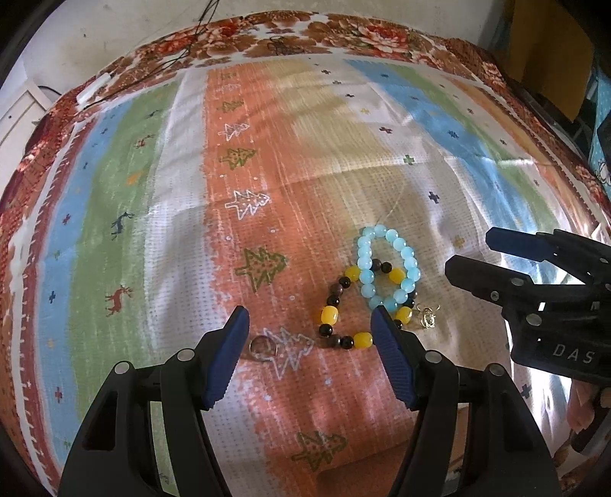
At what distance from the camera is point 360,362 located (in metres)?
0.15

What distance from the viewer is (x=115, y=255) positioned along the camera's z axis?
0.17m

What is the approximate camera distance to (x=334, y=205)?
21.8cm

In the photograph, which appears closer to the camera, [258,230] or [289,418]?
[289,418]

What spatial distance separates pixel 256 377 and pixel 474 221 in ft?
0.87

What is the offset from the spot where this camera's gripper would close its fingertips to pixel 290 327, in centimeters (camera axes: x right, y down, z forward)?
(-1.4, 2.0, 3.6)

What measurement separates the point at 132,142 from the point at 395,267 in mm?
400

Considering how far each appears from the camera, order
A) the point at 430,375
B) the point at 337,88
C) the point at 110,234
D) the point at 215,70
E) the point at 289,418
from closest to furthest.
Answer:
the point at 430,375, the point at 289,418, the point at 110,234, the point at 337,88, the point at 215,70

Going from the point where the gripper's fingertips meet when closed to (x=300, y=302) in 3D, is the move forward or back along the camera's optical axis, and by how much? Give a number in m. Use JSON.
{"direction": "forward", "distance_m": 0.045}

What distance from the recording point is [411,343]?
82mm

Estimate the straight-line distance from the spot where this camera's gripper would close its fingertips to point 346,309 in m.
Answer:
0.05

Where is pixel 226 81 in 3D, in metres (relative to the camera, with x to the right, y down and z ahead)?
(-0.157, -0.323, 0.336)

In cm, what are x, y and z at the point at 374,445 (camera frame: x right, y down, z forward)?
(4.8, 14.3, 12.6)

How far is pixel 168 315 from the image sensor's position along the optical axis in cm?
15.8

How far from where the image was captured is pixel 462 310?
0.17 m

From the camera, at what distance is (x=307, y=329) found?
166 millimetres

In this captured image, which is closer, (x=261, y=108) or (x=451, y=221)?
(x=451, y=221)

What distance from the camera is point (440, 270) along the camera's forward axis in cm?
19.3

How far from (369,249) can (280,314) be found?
89 millimetres

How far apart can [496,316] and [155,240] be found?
0.33m

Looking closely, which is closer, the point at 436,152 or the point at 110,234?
the point at 110,234

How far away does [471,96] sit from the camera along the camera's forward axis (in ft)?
1.44

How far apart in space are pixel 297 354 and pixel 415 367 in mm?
104

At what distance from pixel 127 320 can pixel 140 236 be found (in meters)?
0.08

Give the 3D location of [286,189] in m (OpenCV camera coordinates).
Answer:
(-0.023, -0.062, 0.224)

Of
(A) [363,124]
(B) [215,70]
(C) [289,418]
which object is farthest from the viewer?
(B) [215,70]

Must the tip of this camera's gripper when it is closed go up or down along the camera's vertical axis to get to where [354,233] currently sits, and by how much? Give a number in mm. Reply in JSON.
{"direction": "up", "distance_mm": 51}
